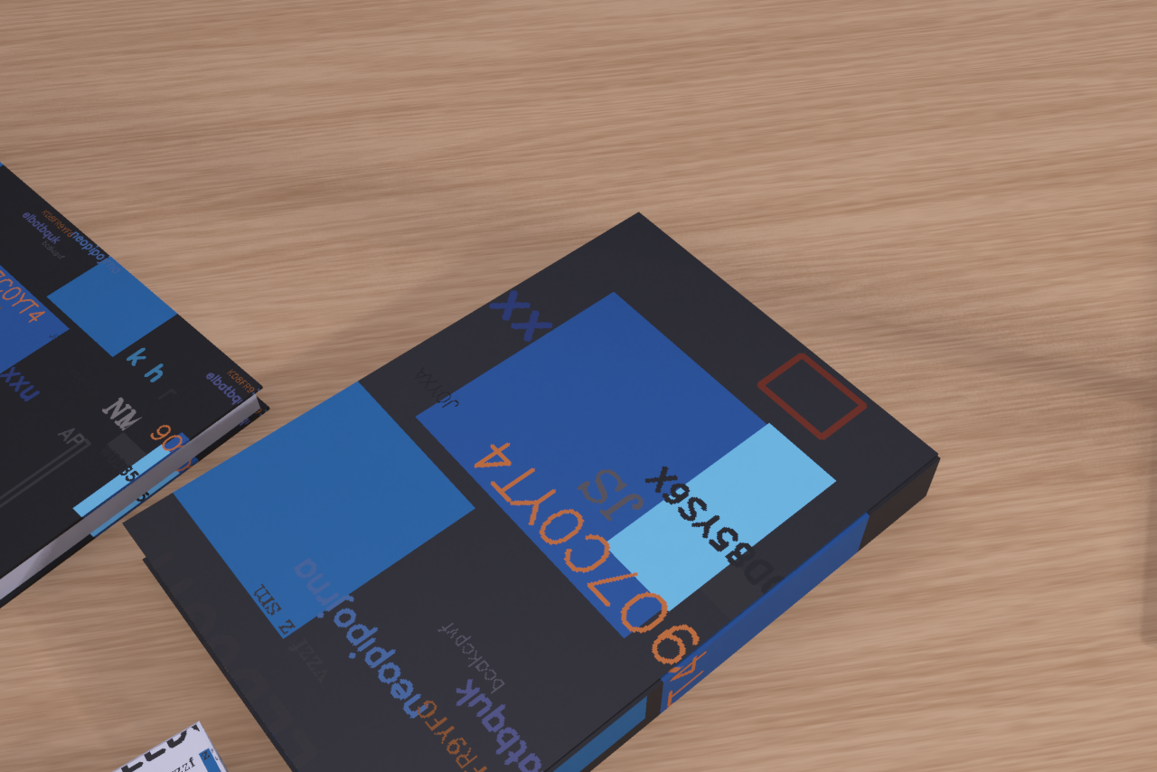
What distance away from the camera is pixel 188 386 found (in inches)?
13.66

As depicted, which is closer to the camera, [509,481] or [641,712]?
[641,712]

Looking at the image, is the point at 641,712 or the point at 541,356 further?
the point at 541,356

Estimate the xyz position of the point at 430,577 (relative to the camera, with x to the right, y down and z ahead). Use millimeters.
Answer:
(-36, 46, 300)

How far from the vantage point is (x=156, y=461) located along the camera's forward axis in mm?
331

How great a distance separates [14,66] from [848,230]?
0.303 m

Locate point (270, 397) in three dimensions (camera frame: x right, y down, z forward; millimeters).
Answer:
(-88, 3, 358)

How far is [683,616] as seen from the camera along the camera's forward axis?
0.293 metres

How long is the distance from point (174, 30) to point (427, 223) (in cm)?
14.5

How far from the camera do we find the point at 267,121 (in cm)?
43.3

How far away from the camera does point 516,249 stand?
39.4 cm

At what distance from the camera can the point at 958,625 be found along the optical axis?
312 mm

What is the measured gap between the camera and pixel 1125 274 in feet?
1.266

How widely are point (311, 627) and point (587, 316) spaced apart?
0.116 metres

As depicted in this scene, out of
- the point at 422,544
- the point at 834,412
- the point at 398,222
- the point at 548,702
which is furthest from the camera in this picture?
the point at 398,222

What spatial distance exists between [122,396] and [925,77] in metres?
0.292

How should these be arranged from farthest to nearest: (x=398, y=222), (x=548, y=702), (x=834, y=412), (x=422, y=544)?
1. (x=398, y=222)
2. (x=834, y=412)
3. (x=422, y=544)
4. (x=548, y=702)

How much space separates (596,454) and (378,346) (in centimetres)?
8.5

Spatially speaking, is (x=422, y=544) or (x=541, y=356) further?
(x=541, y=356)

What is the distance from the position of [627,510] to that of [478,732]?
6.7cm

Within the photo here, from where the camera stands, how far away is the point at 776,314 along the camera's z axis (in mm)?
377

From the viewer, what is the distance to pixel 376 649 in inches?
11.36

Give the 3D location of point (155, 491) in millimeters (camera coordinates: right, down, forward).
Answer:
(-114, 28, 337)
